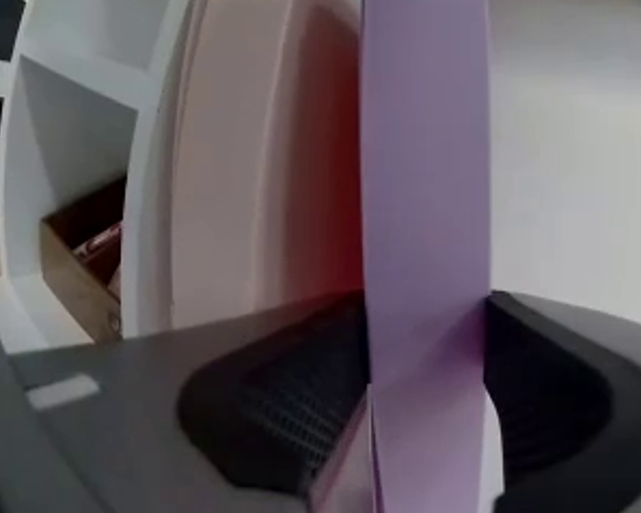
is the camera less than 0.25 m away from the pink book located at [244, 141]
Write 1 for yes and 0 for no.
1
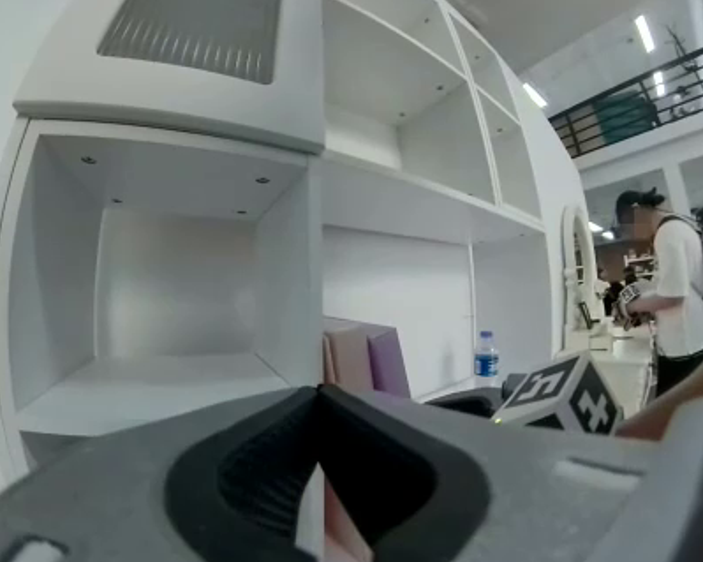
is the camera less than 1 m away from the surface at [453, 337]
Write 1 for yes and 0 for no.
1
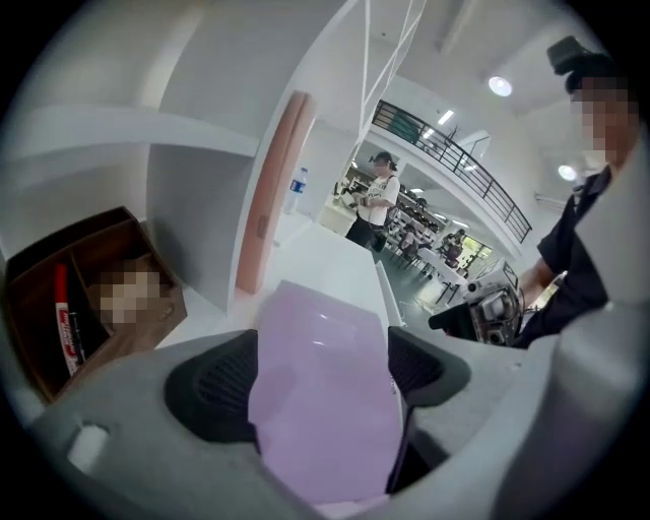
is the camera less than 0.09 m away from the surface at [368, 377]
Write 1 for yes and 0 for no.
0
